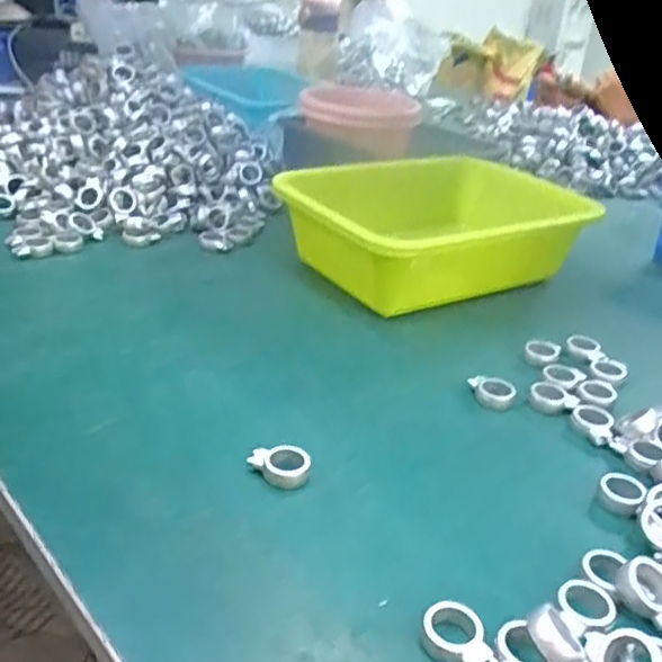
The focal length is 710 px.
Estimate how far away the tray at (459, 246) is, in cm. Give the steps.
Opposite edges: (293, 240), (606, 211)
Physical size ≈ 29.0 cm
Size in pixels = √((606 − 293)² + (240 − 211)²) = 314 px
Distance from the camera = focal length × physical size ÷ size in pixels = 710 × 29.0 ÷ 314 = 65.6 cm
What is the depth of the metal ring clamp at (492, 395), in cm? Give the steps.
Opposite edges: (467, 383), (516, 393)
Physical size ≈ 3.4 cm
Size in pixels = √((516 − 467)² + (393 − 383)²) = 50 px
Distance from the camera = focal length × physical size ÷ size in pixels = 710 × 3.4 ÷ 50 = 48.3 cm
